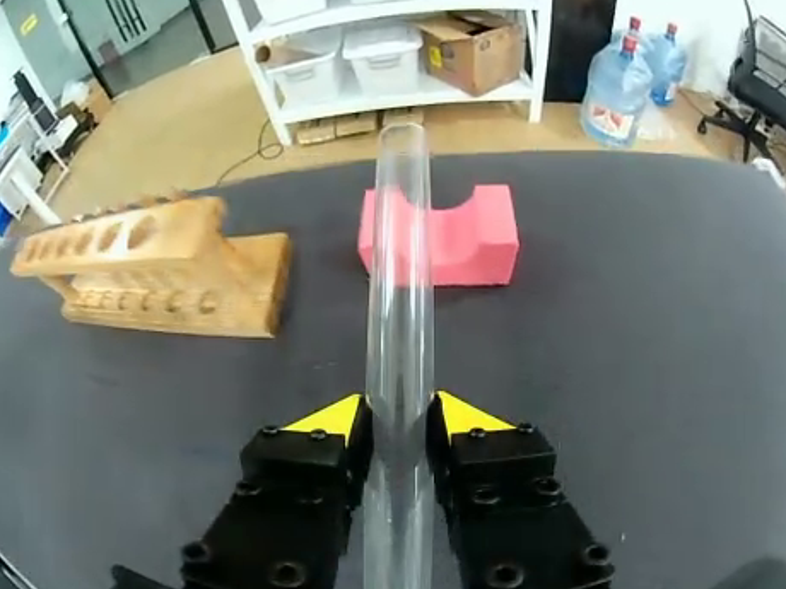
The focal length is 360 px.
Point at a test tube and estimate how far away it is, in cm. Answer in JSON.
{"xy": [397, 504], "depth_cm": 9.3}
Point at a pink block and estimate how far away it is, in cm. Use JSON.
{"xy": [474, 236], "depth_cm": 18.4}
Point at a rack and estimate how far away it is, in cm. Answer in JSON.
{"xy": [533, 5], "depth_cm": 98.9}
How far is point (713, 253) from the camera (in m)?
0.20
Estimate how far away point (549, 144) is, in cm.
135.4
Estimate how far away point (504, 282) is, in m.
0.20
